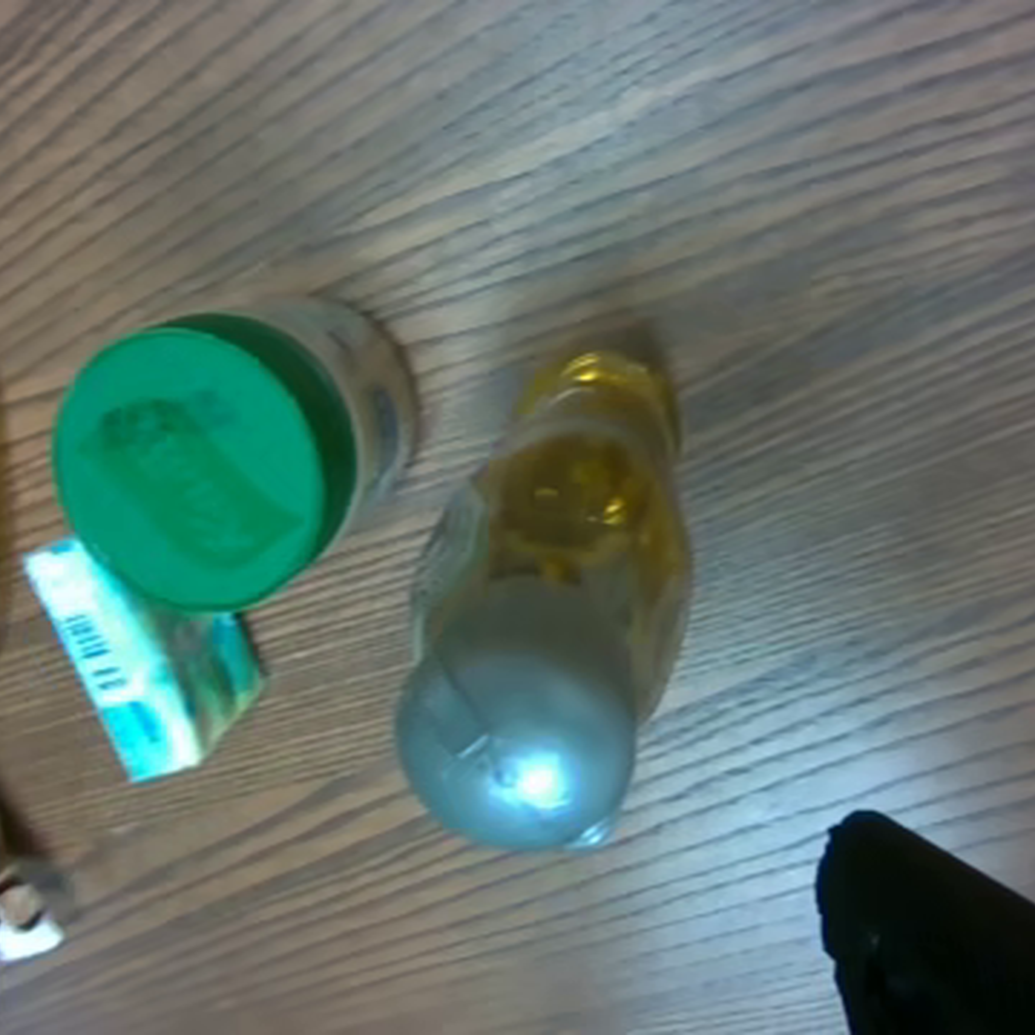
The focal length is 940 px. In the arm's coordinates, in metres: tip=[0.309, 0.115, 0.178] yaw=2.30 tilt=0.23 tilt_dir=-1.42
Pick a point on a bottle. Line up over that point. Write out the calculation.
Bottle: at (553, 570)
Where the gripper would land: (468, 742)
Gap right in the image ≈ 0.008 m
Gap up in the image ≈ 0.015 m
Image right, in the arm's axes = (cos(yaw), sin(yaw)) = (cos(2.30), sin(2.30)) = (-0.666, 0.746)
Image up, in the arm's axes = (-sin(yaw), cos(yaw)) = (-0.746, -0.666)
Move = gap right × image right + gap up × image up = 0.008 × (-0.666, 0.746) + 0.015 × (-0.746, -0.666) = (-0.017, -0.004) m
New position = tip + move = (0.309, 0.115) + (-0.017, -0.004) = (0.292, 0.111) m
Length of the move = √((-0.017)² + (-0.004)²) = 0.017 m
Lined up before moving (within 0.02 m)? 0.017 < 0.02, so yes
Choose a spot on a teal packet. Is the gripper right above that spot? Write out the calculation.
Teal packet: at (165, 662)
Where the gripper would land: (468, 742)
Gap right in the image ≈ -0.109 m
Gap up in the image ≈ -0.060 m, after correcting for the viewing angle (in raw pixels, the point is above the landing spot)
Image right, in the arm's axes = (cos(yaw), sin(yaw)) = (cos(2.30), sin(2.30)) = (-0.666, 0.746)
Image up, in the arm's axes = (-sin(yaw), cos(yaw)) = (-0.746, -0.666)
Move = gap right × image right + gap up × image up = -0.109 × (-0.666, 0.746) + (-0.060) × (-0.746, -0.666) = (0.117, -0.041) m
New position = tip + move = (0.309, 0.115) + (0.117, -0.041) = (0.426, 0.074) m
Length of the move = √(0.117² + (-0.041)²) = 0.124 m
Lined up (within 0.02 m)? 0.124 ≥ 0.02, so no
